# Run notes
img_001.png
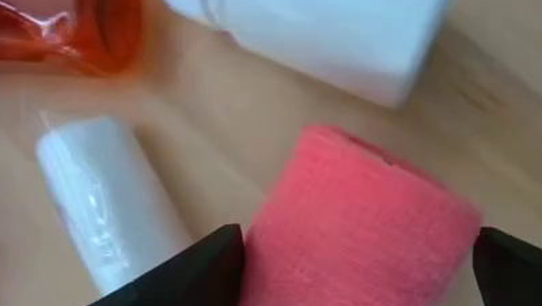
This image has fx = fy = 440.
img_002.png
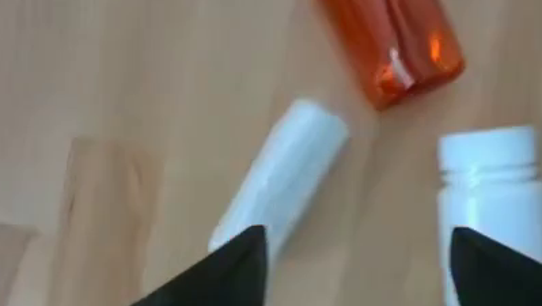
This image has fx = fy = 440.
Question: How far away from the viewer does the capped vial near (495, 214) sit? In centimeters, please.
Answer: around 17.9 cm

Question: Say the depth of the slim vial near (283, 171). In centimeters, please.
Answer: around 21.5 cm

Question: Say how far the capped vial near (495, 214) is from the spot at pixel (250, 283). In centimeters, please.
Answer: around 13.6 cm

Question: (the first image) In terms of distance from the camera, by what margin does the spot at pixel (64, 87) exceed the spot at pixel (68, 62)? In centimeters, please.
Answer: around 2.8 cm

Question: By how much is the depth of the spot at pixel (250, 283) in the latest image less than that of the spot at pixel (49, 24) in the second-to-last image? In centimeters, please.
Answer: 6.6 cm

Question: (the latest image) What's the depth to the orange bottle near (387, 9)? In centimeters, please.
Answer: around 19.8 cm

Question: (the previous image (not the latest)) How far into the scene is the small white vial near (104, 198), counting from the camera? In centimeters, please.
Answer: around 15.6 cm

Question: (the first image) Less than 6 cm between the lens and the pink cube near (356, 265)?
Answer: no

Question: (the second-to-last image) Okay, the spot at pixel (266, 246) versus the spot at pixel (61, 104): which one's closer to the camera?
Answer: the spot at pixel (266, 246)

